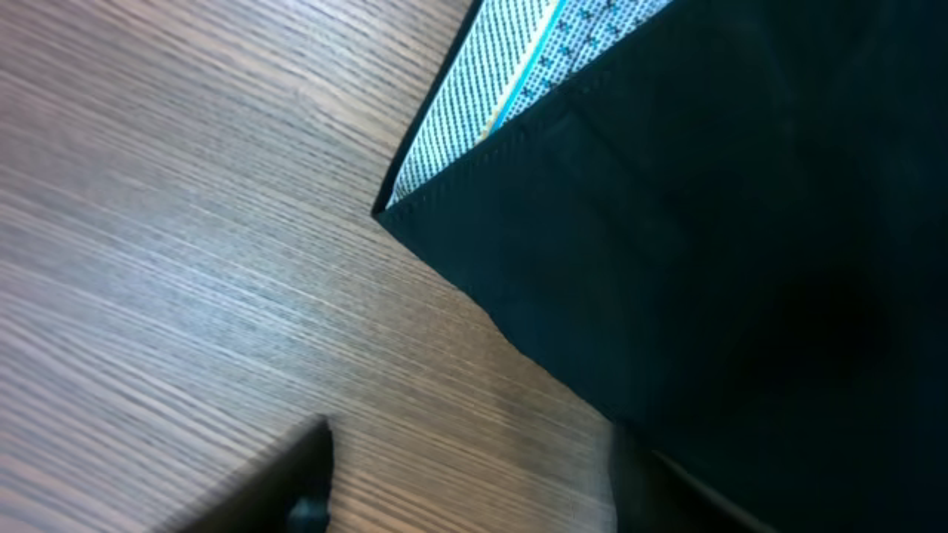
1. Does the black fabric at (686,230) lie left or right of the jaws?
The answer is right.
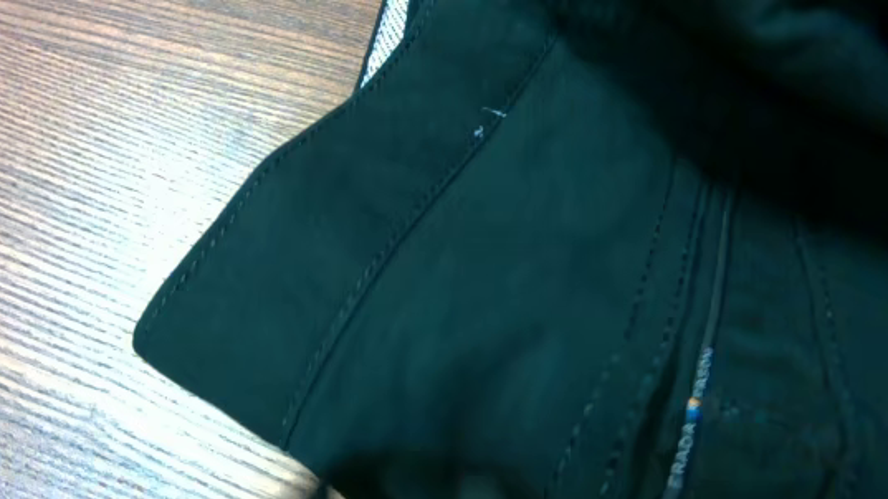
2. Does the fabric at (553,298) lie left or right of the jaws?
The answer is right.
